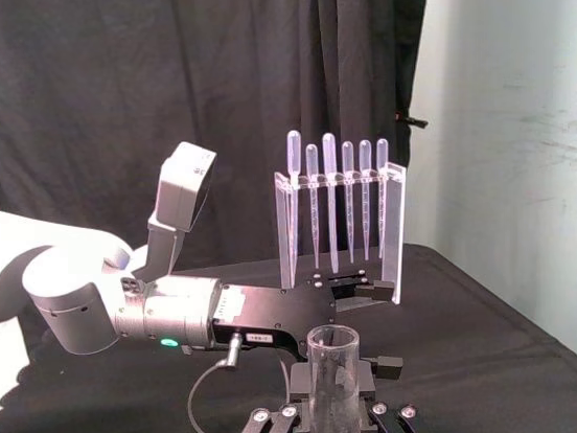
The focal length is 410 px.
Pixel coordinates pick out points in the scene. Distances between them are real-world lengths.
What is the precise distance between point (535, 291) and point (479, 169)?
329mm

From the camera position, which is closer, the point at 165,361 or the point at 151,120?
the point at 165,361

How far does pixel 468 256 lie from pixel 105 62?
1097 mm

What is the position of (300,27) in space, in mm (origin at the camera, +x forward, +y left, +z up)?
(937, -28, 425)

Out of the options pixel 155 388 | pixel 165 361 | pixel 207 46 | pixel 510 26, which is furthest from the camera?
pixel 207 46

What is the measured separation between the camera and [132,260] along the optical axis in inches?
12.66

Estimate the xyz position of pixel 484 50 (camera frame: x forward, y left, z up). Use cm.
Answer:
(96.3, -46.4, 39.3)

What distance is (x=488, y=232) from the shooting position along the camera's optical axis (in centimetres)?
101.5

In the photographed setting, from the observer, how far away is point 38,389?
44.2 centimetres

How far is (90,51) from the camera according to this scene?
1078mm

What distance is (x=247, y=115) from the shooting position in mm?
1128

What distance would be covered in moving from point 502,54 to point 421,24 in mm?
215

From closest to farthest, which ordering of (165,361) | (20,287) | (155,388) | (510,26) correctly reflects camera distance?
(20,287) < (155,388) < (165,361) < (510,26)

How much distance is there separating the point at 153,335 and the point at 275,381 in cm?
15.8

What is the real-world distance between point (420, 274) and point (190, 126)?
2.513 feet

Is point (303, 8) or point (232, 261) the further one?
point (232, 261)

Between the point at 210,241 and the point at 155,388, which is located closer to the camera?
the point at 155,388

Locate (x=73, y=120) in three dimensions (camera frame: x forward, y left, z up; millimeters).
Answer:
(1137, 579, 258)

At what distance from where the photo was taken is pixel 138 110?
44.35 inches

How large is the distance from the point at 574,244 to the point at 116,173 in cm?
113.0

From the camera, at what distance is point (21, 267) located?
349 mm

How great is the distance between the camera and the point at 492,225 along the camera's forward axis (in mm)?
998

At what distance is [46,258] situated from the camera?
0.331 meters
